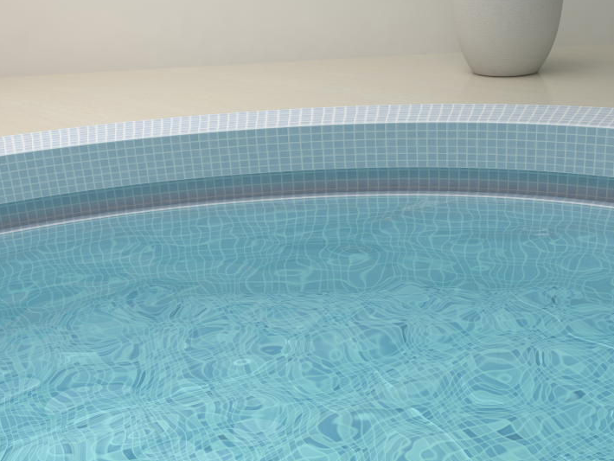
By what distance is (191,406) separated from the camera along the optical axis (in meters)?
1.95

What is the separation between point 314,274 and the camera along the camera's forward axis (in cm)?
266

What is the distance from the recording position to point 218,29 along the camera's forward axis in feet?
18.1

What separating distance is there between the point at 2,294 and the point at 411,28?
3737 millimetres

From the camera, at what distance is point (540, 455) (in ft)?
5.53

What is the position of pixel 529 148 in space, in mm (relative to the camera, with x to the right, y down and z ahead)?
(926, -341, 3156)

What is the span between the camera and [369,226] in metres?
3.07

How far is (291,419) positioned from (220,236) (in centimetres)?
130

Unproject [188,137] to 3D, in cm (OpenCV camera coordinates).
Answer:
(-51, -40, 331)

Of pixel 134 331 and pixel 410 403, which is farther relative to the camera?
pixel 134 331

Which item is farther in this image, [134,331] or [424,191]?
[424,191]

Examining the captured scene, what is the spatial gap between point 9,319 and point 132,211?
3.26ft

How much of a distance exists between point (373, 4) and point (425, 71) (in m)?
0.86

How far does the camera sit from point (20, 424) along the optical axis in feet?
6.35

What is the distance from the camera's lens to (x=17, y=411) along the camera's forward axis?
199 centimetres

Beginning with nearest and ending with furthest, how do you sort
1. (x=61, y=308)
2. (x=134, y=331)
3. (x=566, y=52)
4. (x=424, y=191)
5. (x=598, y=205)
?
(x=134, y=331), (x=61, y=308), (x=598, y=205), (x=424, y=191), (x=566, y=52)

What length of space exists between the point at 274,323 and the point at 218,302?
0.25 meters

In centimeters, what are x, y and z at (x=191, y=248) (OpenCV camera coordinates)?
(-44, 7, 296)

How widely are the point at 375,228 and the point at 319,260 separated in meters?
0.37

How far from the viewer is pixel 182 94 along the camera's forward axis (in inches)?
181

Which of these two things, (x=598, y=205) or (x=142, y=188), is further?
(x=142, y=188)

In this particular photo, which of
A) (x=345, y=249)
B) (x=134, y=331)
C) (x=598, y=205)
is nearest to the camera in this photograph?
(x=134, y=331)

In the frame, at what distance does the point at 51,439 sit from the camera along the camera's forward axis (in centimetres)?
186
